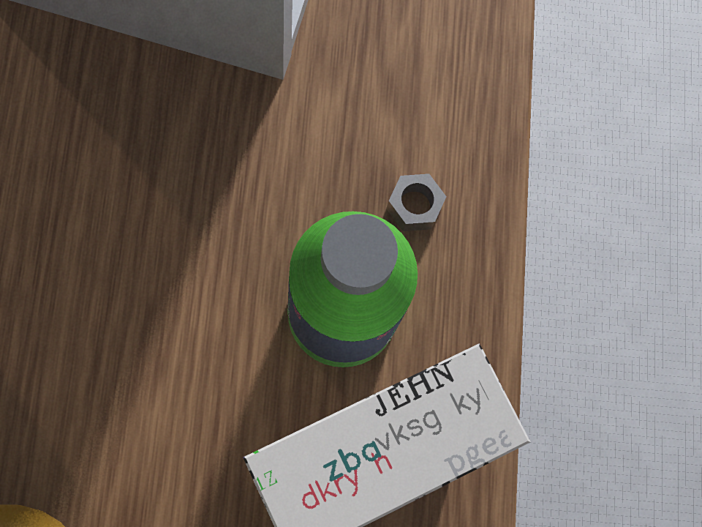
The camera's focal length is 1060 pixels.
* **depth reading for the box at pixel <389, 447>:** 35.1cm.
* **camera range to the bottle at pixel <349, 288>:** 41.6cm.
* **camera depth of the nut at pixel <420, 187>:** 54.2cm.
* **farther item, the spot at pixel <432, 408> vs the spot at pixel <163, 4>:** The spot at pixel <163, 4>.
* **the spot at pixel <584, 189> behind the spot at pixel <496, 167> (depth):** 91.1cm.
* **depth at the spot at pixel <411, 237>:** 54.4cm.
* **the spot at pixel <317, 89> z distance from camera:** 56.1cm.
